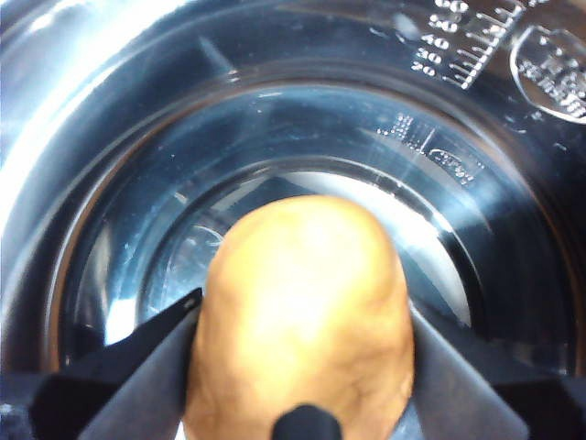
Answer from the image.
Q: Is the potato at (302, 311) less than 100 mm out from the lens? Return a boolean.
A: true
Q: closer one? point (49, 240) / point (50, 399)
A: point (50, 399)
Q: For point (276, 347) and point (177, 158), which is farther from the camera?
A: point (177, 158)
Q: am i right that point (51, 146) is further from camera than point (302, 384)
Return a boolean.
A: true
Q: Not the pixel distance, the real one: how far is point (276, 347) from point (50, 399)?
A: 39 mm
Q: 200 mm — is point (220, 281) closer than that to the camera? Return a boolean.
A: true
